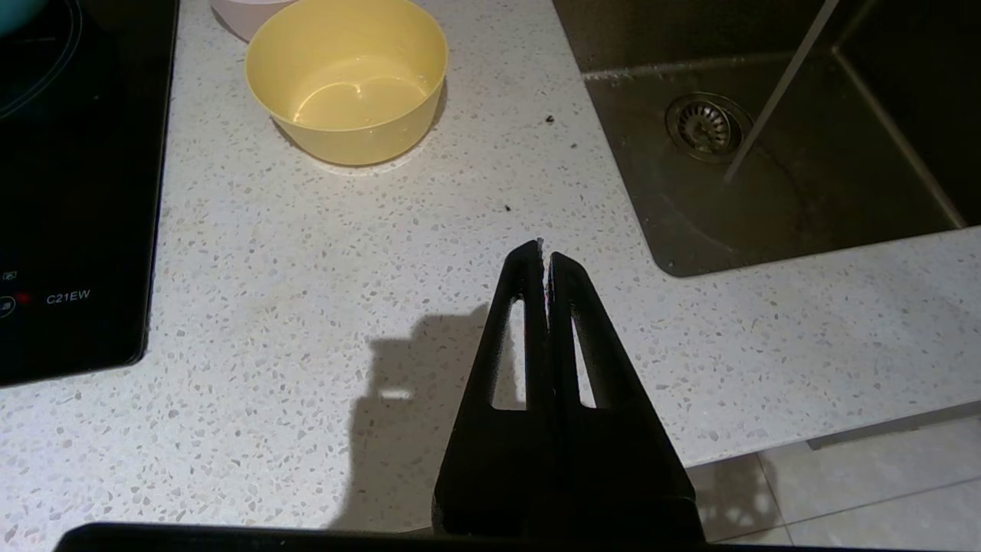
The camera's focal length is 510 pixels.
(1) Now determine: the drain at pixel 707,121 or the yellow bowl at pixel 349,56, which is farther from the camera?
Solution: the drain
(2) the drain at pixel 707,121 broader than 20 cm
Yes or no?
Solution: no
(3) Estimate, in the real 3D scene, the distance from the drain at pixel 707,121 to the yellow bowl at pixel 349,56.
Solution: about 19.1 in
